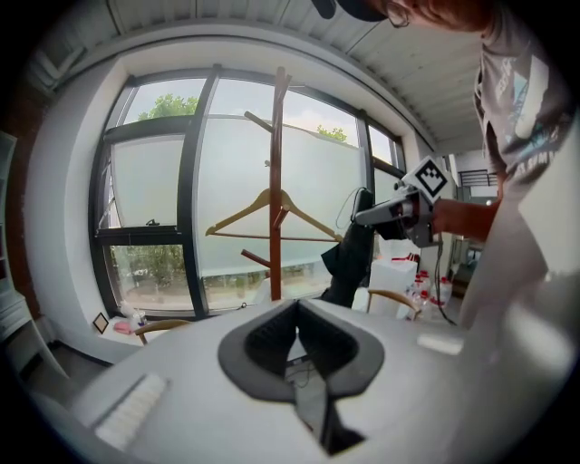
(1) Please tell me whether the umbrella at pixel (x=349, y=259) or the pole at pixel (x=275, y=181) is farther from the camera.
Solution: the pole
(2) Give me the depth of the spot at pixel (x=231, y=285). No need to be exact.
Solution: ~1019 mm
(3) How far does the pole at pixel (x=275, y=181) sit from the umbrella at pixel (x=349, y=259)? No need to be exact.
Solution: ~282 mm
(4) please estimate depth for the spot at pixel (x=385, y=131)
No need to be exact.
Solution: ~1526 mm
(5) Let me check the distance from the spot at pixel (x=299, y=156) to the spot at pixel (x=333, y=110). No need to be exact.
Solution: ~845 mm
